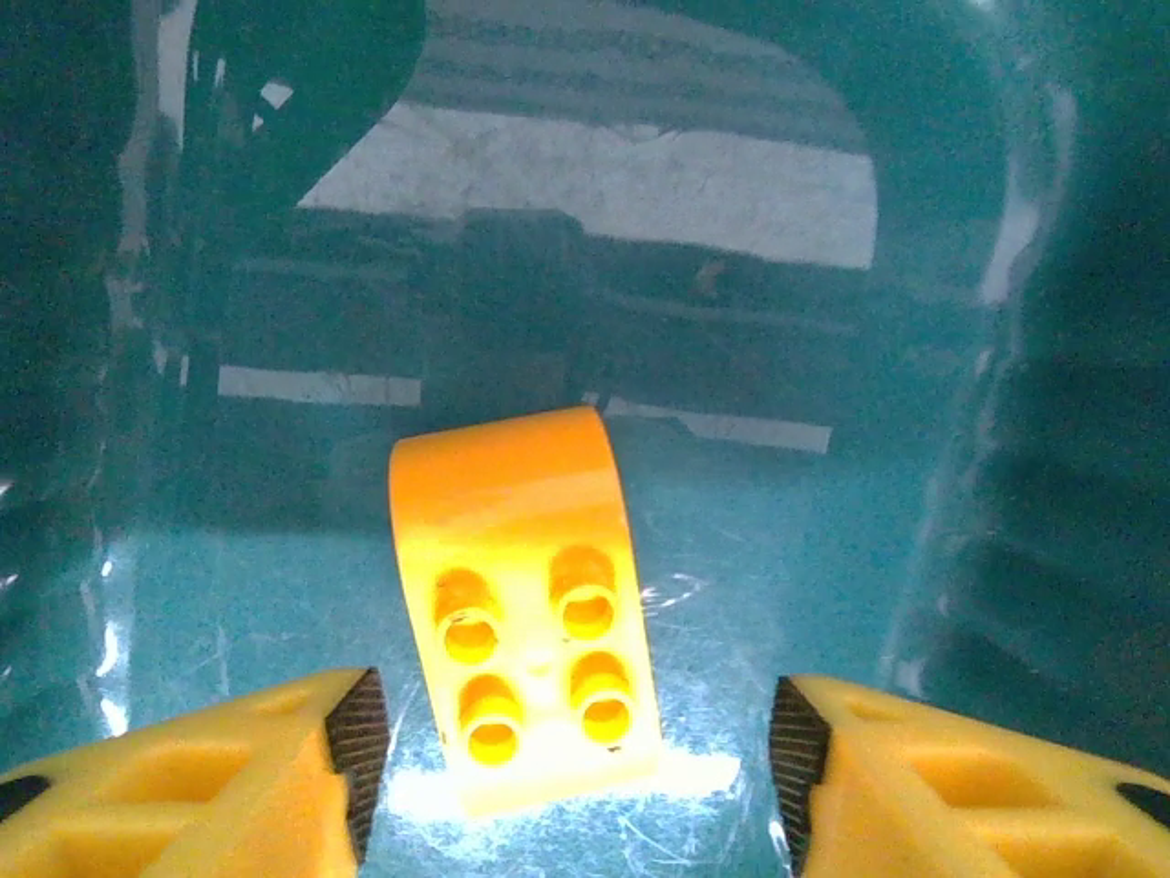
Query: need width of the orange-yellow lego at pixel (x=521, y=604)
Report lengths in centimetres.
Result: Roughly 3.1 cm
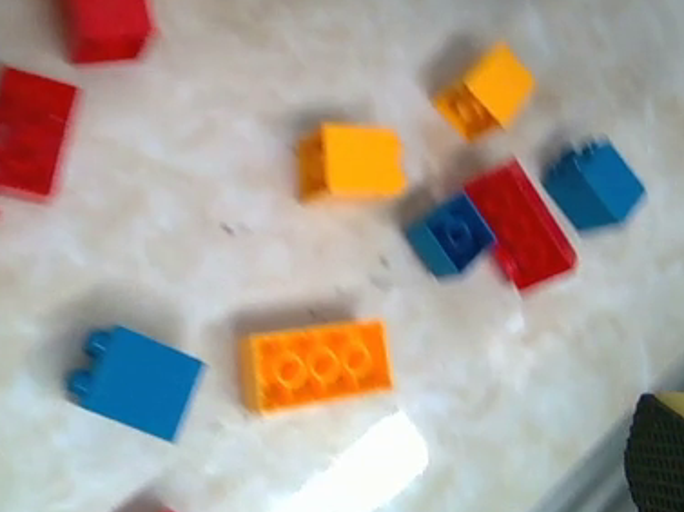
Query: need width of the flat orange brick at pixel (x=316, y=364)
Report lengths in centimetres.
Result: Roughly 3.5 cm
